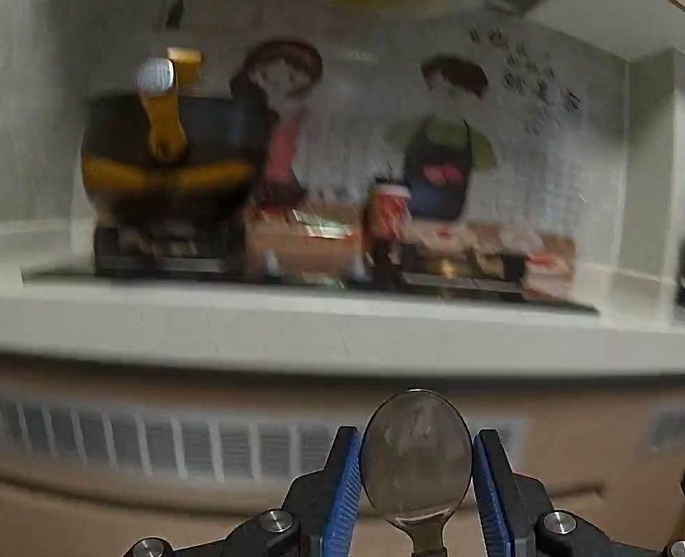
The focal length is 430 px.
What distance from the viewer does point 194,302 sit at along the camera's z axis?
1.054ft

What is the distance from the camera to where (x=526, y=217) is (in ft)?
3.11

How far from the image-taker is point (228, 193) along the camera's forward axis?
21.53 inches

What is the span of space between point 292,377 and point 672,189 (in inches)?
37.98

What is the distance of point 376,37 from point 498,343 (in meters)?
0.79

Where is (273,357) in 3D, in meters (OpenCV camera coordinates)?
(-0.055, 0.061, 0.332)

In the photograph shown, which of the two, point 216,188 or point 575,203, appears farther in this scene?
point 575,203

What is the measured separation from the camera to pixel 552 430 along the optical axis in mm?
398

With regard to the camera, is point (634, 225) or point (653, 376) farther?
point (634, 225)

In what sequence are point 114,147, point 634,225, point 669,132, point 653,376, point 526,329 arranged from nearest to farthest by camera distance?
point 526,329 → point 653,376 → point 114,147 → point 669,132 → point 634,225

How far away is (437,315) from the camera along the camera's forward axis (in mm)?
345

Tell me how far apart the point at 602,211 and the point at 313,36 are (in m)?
0.83

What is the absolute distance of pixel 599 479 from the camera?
41.6 cm

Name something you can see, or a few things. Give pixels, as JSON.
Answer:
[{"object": "metal spoon", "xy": [417, 468]}]

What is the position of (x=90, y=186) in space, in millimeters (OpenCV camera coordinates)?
(-338, -127, 495)

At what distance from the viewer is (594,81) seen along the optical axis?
0.92 meters

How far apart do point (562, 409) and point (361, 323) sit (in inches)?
9.65

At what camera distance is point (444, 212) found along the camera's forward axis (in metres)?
0.93
